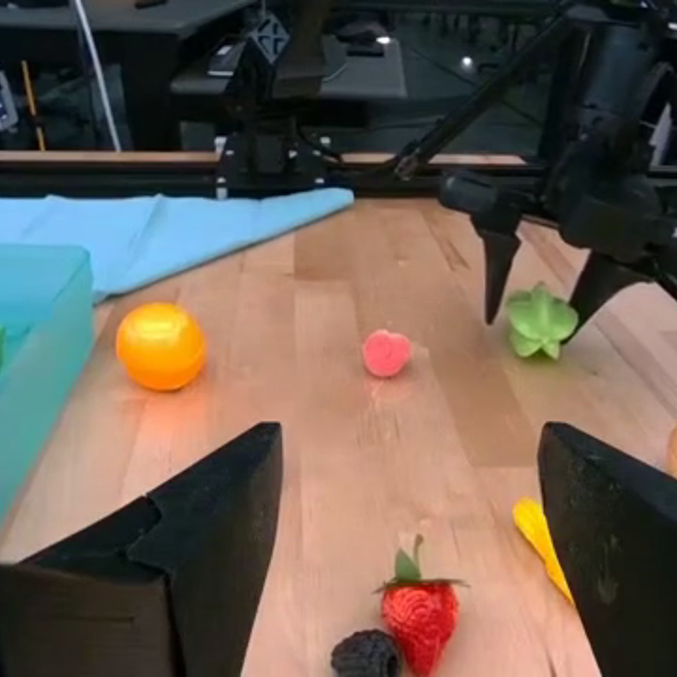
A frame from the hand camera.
Judging by the image, how wide do you think the orange at (158, 339) is? -> 2.1 inches
